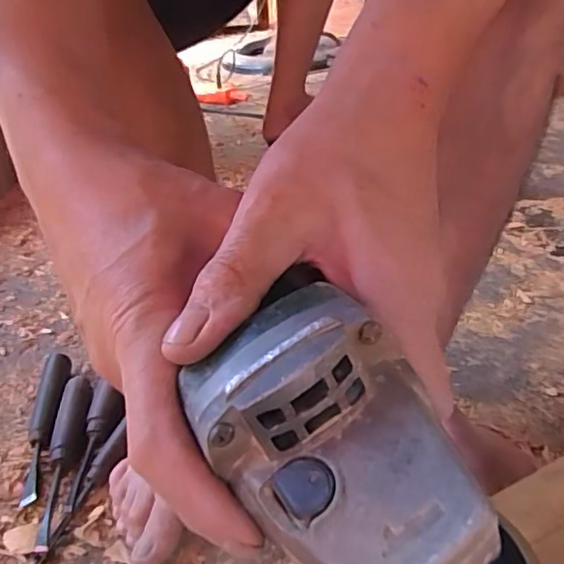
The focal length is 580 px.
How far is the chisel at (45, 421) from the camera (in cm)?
57.9
